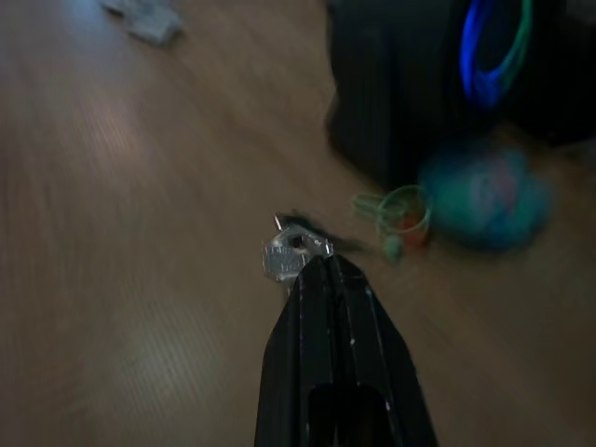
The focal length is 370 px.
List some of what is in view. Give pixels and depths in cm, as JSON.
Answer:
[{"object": "silver key", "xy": [293, 256], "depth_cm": 12.6}]

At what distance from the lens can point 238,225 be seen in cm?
28.5

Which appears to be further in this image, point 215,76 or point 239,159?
point 215,76

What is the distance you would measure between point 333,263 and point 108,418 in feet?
0.560

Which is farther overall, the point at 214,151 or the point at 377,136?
the point at 214,151

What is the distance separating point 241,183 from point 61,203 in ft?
0.443

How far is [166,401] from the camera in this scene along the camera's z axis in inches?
8.01

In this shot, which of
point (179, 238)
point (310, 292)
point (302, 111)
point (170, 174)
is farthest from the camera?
point (302, 111)

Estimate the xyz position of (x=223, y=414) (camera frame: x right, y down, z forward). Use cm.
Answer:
(-4.0, 10.2, 20.2)

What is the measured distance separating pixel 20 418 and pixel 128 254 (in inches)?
4.19

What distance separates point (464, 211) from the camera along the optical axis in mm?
261

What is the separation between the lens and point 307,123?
0.369 meters

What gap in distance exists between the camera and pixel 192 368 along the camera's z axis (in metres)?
0.216

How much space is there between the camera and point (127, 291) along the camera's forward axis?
24.2 cm

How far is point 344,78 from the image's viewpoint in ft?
0.925

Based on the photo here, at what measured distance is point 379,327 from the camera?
77mm

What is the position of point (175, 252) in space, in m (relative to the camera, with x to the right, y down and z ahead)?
(-0.086, 0.018, 0.264)

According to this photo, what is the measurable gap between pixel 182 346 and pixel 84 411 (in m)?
0.058
